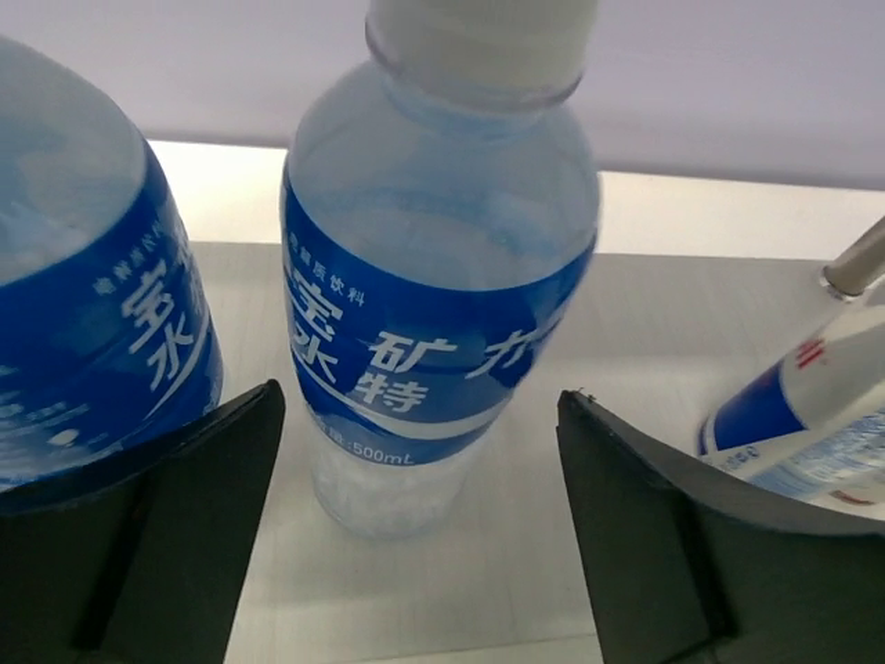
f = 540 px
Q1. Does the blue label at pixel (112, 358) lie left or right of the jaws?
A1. Left

